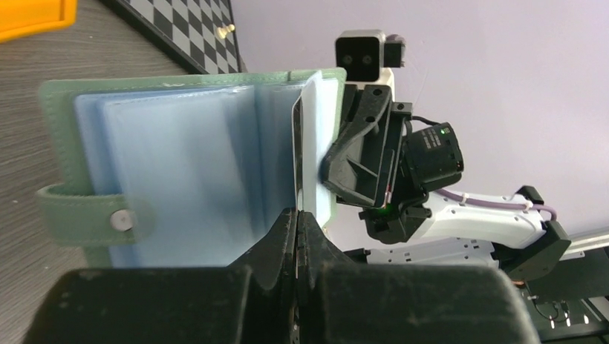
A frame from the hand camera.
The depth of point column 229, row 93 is one hundred forty-three millimetres.
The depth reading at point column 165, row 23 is four hundred fifty millimetres.
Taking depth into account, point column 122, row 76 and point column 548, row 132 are eight hundred forty millimetres apart.
